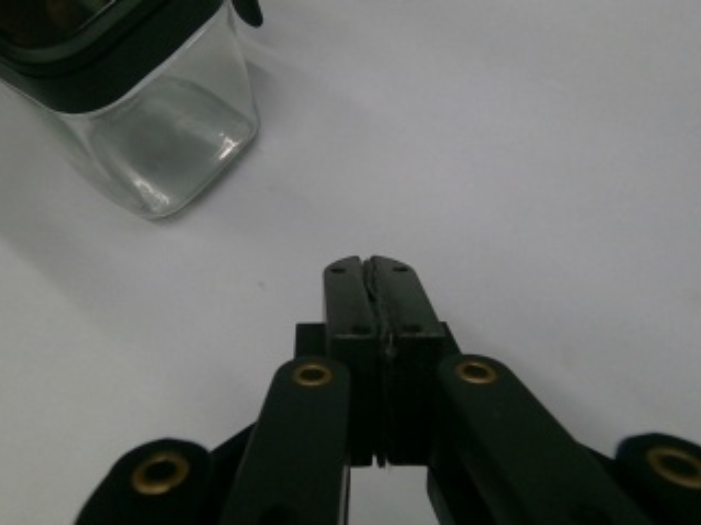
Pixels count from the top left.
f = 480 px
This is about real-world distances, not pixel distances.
> Find the distance between pixel (305, 33) and pixel (417, 97).
7.1 cm.
> the depth at pixel (467, 29)?
24.1 cm.
> Is there a jar in view? Return a boolean.
True
